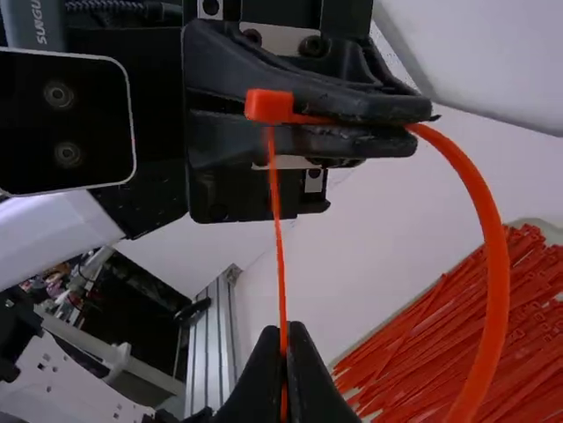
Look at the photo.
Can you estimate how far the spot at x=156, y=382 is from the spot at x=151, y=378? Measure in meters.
0.02 meters
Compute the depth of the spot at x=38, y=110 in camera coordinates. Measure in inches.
4 inches
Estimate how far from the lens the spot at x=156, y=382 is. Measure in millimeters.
1164 millimeters
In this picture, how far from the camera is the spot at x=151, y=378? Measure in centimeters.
116 centimeters
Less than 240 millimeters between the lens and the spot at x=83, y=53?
yes
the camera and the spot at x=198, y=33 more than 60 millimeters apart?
yes
